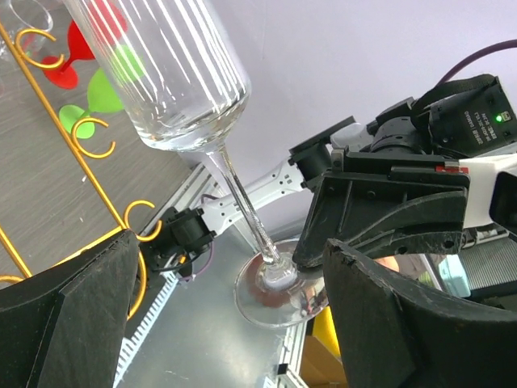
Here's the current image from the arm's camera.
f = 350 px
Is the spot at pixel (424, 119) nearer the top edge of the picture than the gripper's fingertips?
Yes.
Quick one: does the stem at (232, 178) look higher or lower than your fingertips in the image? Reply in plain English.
The stem at (232, 178) is higher in the image.
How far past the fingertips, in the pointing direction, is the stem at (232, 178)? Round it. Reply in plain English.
The fingertips would draw level with the stem at (232, 178) after a forward move of 0.05m.
